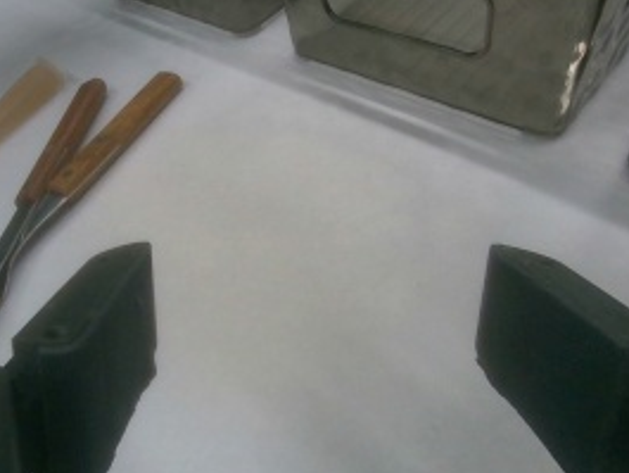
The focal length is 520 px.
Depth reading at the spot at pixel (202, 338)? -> Approximately 19.2 cm
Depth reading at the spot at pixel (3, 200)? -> Approximately 25.8 cm
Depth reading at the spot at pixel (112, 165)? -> Approximately 26.2 cm
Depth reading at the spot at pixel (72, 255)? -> Approximately 22.7 cm
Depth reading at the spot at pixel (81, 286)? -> Approximately 7.8 cm
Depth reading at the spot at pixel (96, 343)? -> Approximately 6.7 cm
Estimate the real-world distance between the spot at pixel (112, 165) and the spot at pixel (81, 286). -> Approximately 20.1 cm
